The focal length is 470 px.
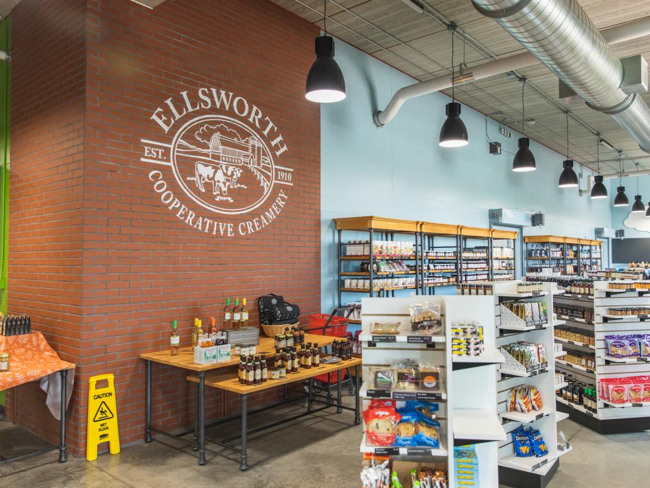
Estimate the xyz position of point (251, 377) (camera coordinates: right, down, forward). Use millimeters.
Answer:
(-618, 1129, 4022)

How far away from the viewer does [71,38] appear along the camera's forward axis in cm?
451

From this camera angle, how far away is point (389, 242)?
6927mm

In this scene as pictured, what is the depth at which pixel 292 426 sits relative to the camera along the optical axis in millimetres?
5016

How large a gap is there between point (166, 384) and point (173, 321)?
2.50 feet

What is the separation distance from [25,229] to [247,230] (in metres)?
2.34

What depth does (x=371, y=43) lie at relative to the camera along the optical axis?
7.01 meters

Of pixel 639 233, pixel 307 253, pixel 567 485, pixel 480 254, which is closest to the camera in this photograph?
pixel 567 485

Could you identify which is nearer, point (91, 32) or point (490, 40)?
point (91, 32)

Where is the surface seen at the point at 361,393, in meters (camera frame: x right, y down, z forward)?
(0.21, 0.88, 2.81)

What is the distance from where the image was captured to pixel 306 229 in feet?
20.8

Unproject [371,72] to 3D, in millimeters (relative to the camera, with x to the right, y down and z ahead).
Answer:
(742, -2693, 7467)

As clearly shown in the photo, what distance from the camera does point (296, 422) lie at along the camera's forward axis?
5148mm

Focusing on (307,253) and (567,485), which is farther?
(307,253)

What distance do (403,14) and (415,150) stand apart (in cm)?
270

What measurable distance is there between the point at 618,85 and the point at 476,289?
3.21 meters

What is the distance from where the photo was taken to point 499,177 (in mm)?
11048

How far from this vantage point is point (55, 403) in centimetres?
427

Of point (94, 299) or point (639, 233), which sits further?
point (639, 233)

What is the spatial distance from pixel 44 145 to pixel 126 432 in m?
2.95

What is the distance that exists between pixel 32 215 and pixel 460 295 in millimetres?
4456

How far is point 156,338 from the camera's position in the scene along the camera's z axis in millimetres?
4700

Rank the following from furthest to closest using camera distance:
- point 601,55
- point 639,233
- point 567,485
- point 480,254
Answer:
point 639,233, point 480,254, point 601,55, point 567,485
